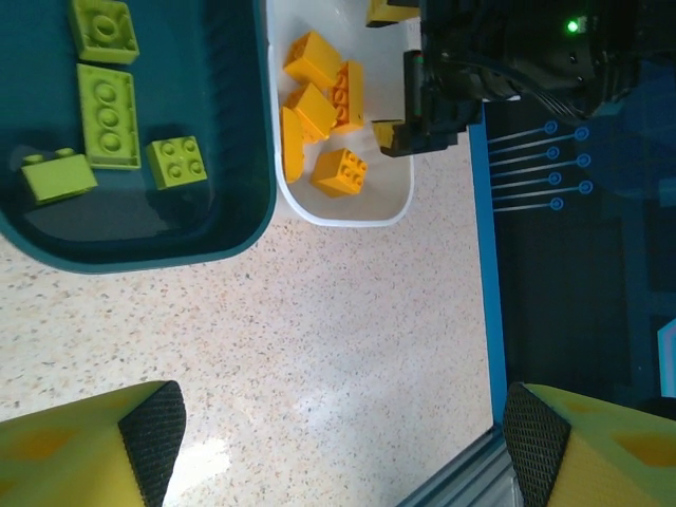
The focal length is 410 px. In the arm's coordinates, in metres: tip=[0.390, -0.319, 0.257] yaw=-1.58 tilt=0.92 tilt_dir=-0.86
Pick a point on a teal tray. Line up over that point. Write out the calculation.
Teal tray: at (201, 68)
Going straight down, the gripper lands at: (84, 326)
Error right in the picture ≈ 0.068 m
Error up in the picture ≈ 0.198 m
Picture right, in the arm's axes = (cos(yaw), sin(yaw)) = (cos(-1.58), sin(-1.58)) = (-0.009, -1.000)
Picture up, in the arm's axes = (-sin(yaw), cos(yaw)) = (1.000, -0.009)
Move = error right × picture right + error up × picture up = 0.068 × (-0.009, -1.000) + 0.198 × (1.000, -0.009) = (0.197, -0.070) m
Target = tip + move = (0.390, -0.319) + (0.197, -0.070) = (0.587, -0.389) m
Distance to move = √(0.197² + (-0.070)²) = 0.209 m
Already lined up (within 0.02 m)? 0.209 ≥ 0.02, so no
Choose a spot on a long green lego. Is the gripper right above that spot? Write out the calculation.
Long green lego: at (107, 90)
Going straight down, the gripper lands at: (84, 326)
Error right in the picture ≈ 0.003 m
Error up in the picture ≈ 0.155 m
Picture right, in the arm's axes = (cos(yaw), sin(yaw)) = (cos(-1.58), sin(-1.58)) = (-0.009, -1.000)
Picture up, in the arm's axes = (-sin(yaw), cos(yaw)) = (1.000, -0.009)
Move = error right × picture right + error up × picture up = 0.003 × (-0.009, -1.000) + 0.155 × (1.000, -0.009) = (0.155, -0.004) m
Target = tip + move = (0.390, -0.319) + (0.155, -0.004) = (0.545, -0.323) m
Distance to move = √(0.155² + (-0.004)²) = 0.155 m
Lined up (within 0.02 m)? 0.155 ≥ 0.02, so no
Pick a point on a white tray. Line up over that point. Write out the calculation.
White tray: at (383, 201)
Going straight down, the gripper lands at: (84, 326)
Error right in the picture ≈ 0.243 m
Error up in the picture ≈ 0.110 m
Picture right, in the arm's axes = (cos(yaw), sin(yaw)) = (cos(-1.58), sin(-1.58)) = (-0.009, -1.000)
Picture up, in the arm's axes = (-sin(yaw), cos(yaw)) = (1.000, -0.009)
Move = error right × picture right + error up × picture up = 0.243 × (-0.009, -1.000) + 0.110 × (1.000, -0.009) = (0.108, -0.244) m
Target = tip + move = (0.390, -0.319) + (0.108, -0.244) = (0.498, -0.563) m
Distance to move = √(0.108² + (-0.244)²) = 0.267 m
Already lined up (within 0.02 m)? 0.267 ≥ 0.02, so no
